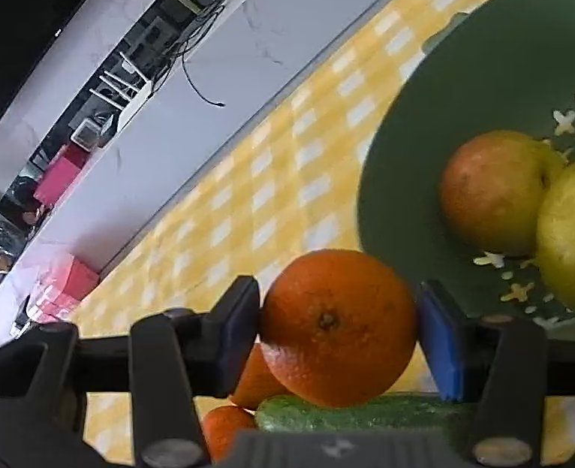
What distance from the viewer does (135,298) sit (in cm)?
66.0

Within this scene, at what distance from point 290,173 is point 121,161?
1.622 m

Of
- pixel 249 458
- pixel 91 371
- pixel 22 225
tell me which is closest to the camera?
pixel 249 458

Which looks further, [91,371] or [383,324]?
[383,324]

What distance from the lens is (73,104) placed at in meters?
2.149

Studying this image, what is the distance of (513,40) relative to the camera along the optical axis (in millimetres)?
276

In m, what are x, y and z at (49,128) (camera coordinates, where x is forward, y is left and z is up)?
(2.220, 1.020, 0.418)

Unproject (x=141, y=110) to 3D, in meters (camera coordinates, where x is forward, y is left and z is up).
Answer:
(1.894, 0.515, 0.421)

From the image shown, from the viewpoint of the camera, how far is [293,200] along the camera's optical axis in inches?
19.56

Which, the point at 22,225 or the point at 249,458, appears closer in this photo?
the point at 249,458

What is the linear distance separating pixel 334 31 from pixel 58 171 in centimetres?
128.6

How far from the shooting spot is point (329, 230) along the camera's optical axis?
0.428 metres

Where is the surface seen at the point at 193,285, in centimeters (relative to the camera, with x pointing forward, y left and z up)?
(55.9, 9.4, -5.2)

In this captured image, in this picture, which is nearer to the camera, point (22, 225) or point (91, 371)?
point (91, 371)

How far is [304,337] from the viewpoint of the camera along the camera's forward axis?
0.123 metres

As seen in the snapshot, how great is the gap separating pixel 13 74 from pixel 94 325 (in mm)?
1668

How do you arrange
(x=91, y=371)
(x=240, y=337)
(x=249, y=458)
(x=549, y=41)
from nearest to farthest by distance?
(x=249, y=458)
(x=91, y=371)
(x=240, y=337)
(x=549, y=41)

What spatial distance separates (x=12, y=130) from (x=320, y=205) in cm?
217.5

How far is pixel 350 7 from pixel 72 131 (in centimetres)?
126.4

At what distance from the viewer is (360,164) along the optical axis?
0.445 metres

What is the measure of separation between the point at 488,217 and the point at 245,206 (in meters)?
0.351

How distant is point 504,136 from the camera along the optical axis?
0.244 metres

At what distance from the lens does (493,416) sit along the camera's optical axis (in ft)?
0.221
